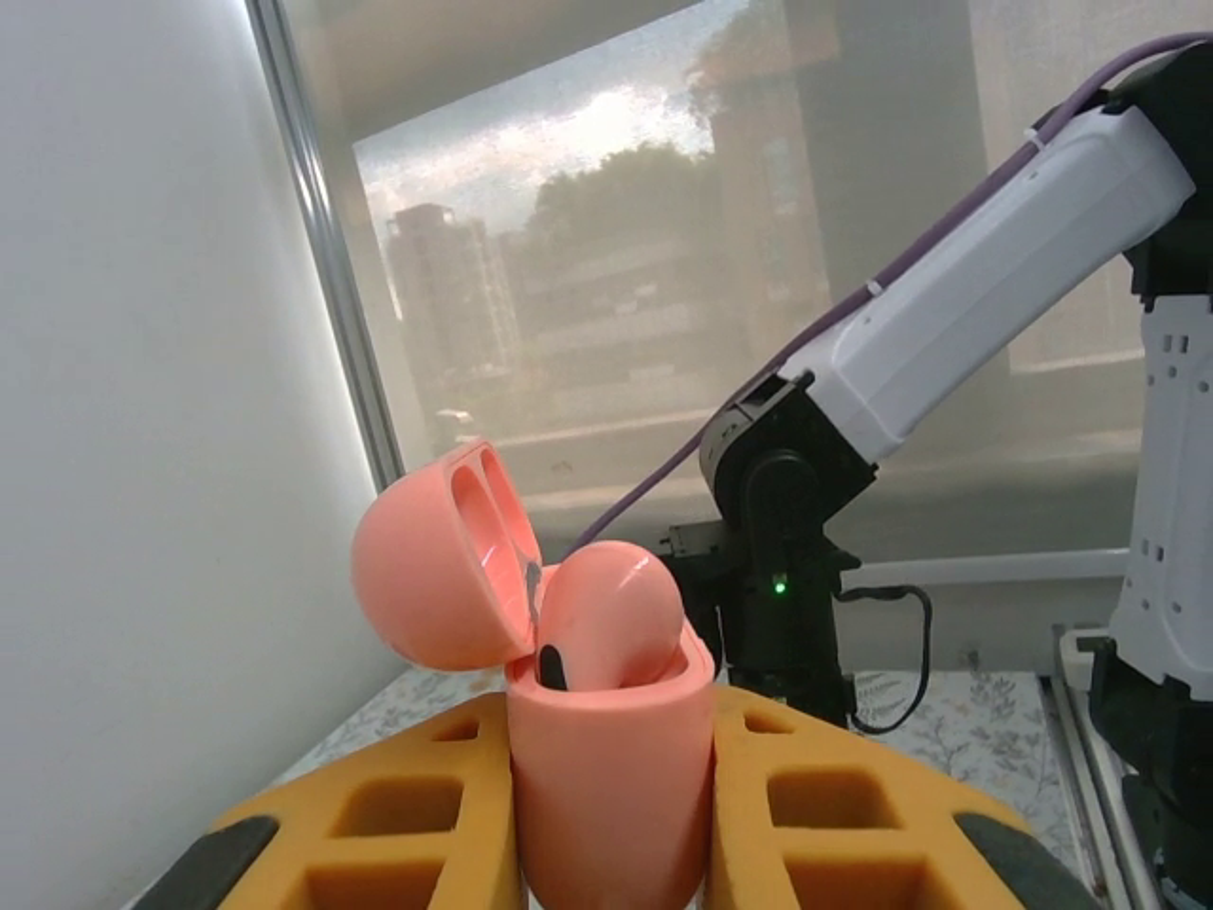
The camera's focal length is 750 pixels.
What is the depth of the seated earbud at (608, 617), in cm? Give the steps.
Physical size ≈ 1.5 cm
Endpoints: (539, 617), (683, 617)
Size in the image = 683 − 539 = 144 px
Distance = focal length × physical size ÷ size in the image = 750 × 1.5 ÷ 144 = 7.8 cm
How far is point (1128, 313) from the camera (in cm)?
67.5
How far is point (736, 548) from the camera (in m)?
0.35
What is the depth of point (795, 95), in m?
0.73
